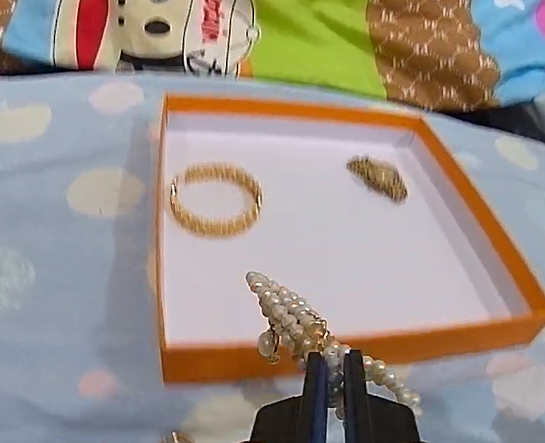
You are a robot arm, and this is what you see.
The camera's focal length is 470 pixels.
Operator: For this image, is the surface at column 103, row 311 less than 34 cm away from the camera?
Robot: Yes.
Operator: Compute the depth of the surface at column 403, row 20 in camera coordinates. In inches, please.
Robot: 19.6 in.
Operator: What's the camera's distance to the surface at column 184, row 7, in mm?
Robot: 433 mm.
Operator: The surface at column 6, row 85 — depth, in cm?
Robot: 35.8 cm.
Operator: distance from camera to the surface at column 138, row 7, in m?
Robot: 0.407 m.
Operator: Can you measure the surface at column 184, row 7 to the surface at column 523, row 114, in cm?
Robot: 41.0 cm.
